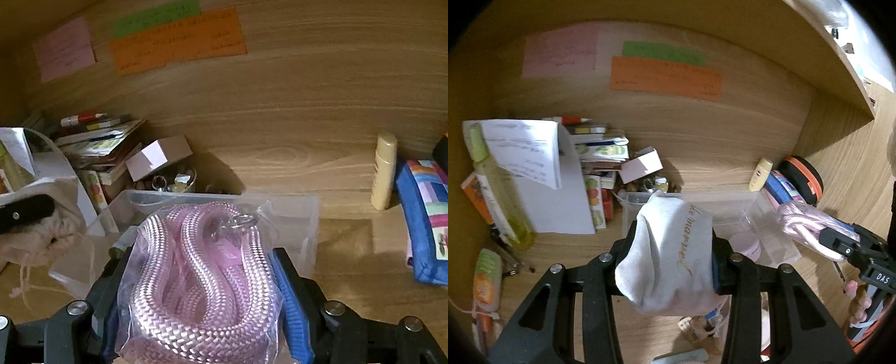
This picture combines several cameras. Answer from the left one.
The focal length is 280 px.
Of the cream tube at (384, 170) and the point at (155, 248), the one sitting further away is the cream tube at (384, 170).
From where the picture was taken, the point at (391, 46) is about 27 centimeters away.
Ranking the point at (427, 299) and the point at (147, 295) by depth, the farther comes out as the point at (427, 299).
The estimated depth of the point at (107, 75) from the camera is 40 centimeters.
Checking the point at (343, 278) against the point at (94, 355), the one with less depth is the point at (94, 355).
A string stretched from the point at (107, 75) to the cream tube at (384, 170) would measure 42 centimeters.
